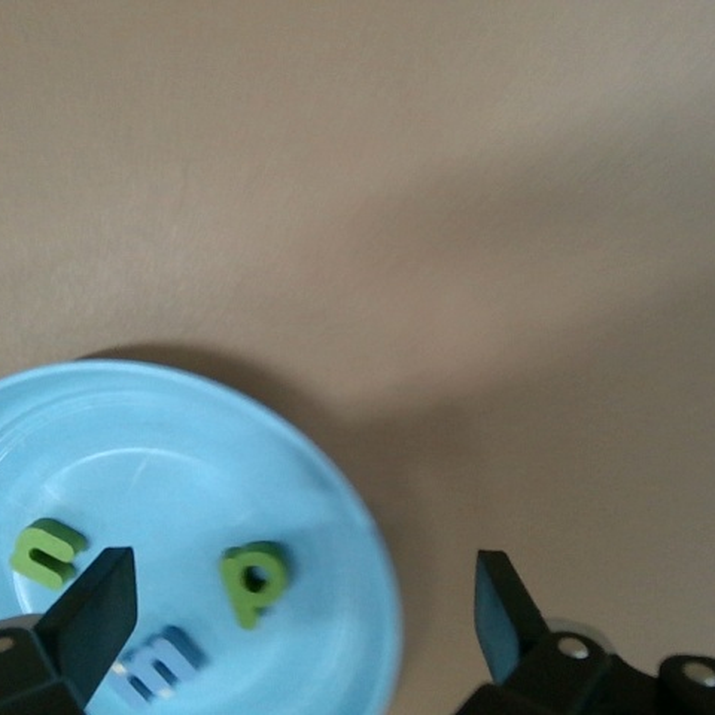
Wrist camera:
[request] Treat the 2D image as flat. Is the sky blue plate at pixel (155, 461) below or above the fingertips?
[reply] above
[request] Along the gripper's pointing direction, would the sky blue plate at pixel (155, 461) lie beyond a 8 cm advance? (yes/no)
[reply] no
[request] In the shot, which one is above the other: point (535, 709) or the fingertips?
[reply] the fingertips
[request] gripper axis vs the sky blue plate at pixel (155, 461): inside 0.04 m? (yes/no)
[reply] no
